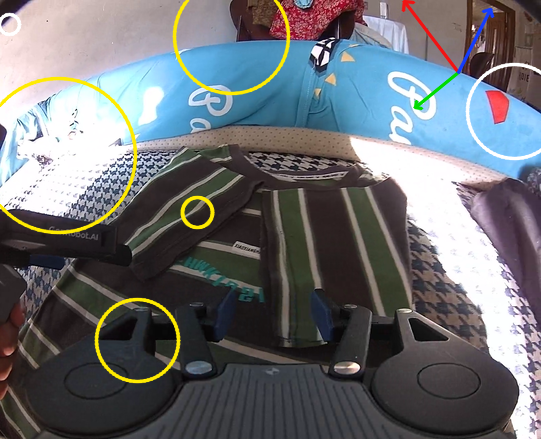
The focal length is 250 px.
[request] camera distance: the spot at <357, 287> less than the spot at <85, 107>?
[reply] yep
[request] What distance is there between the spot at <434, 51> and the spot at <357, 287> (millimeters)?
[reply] About 4047 millimetres apart.
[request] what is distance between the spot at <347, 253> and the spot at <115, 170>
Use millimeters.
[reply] It comes to 394 millimetres.
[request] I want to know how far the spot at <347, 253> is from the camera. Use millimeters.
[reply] Around 224 millimetres.
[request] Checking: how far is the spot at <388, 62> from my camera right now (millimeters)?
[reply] About 282 millimetres from the camera.
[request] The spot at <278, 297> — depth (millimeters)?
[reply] Roughly 205 millimetres.
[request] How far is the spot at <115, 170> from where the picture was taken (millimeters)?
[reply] Its depth is about 368 millimetres.
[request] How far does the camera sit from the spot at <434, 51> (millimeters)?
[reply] It's about 2278 millimetres away.
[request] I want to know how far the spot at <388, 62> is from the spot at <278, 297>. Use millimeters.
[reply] The distance is about 361 millimetres.
